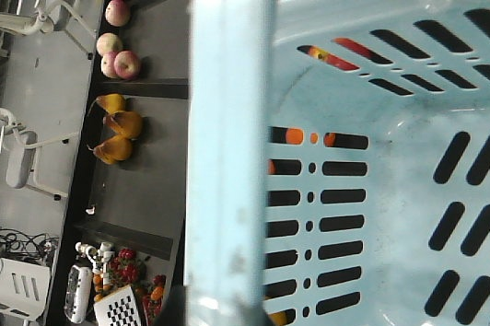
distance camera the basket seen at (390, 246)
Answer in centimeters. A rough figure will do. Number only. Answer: 30
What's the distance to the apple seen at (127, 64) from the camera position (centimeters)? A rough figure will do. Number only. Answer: 129
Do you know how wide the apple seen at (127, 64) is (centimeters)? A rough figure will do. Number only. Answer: 7
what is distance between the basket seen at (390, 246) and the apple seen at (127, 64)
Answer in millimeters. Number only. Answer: 1134
